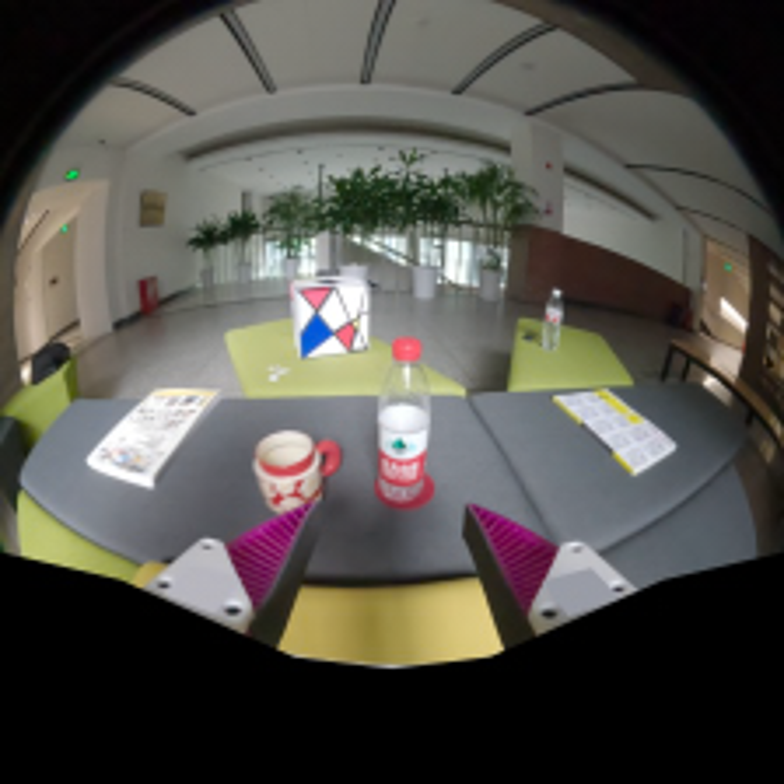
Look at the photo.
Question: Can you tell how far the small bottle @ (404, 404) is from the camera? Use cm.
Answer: 34.8 centimeters.

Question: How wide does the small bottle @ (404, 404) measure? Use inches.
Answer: 2.3 inches.

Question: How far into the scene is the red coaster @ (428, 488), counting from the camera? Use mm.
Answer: 444 millimeters.

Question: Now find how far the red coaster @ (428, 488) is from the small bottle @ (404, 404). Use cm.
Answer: 16.8 centimeters.

